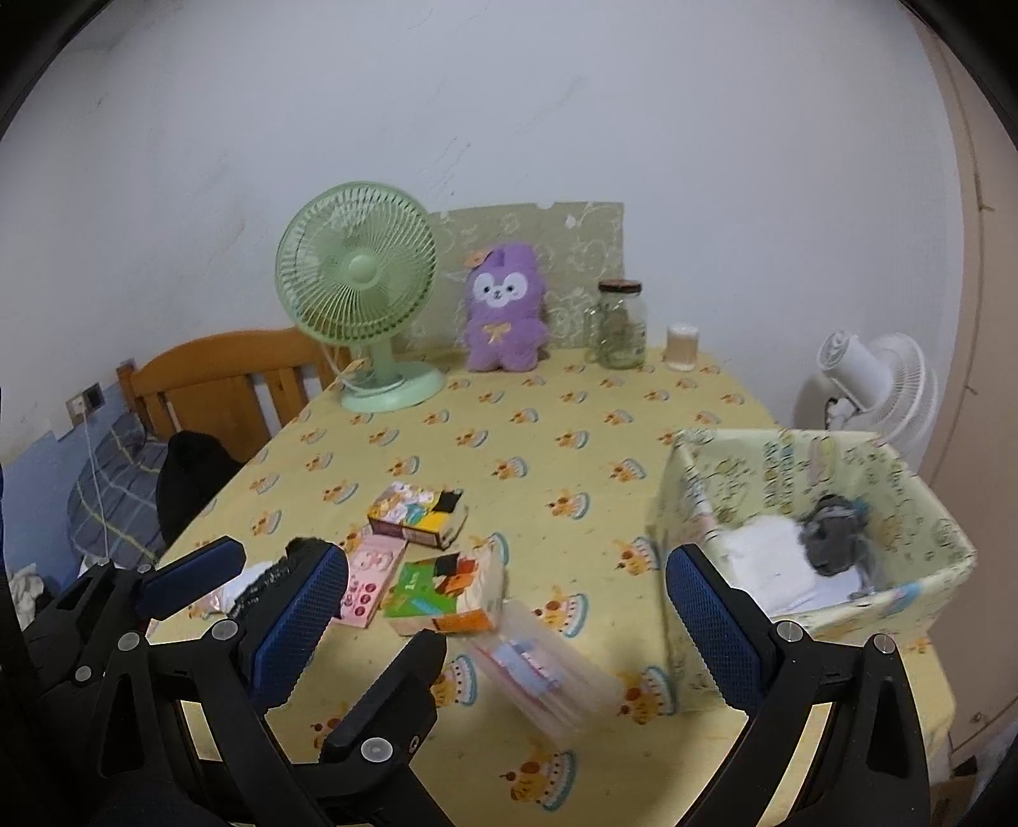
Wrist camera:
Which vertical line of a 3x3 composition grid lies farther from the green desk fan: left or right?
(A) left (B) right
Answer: (B)
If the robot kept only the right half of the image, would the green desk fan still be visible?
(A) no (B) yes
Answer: (A)
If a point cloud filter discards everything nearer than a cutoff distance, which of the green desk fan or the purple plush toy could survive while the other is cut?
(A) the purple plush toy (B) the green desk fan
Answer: (A)
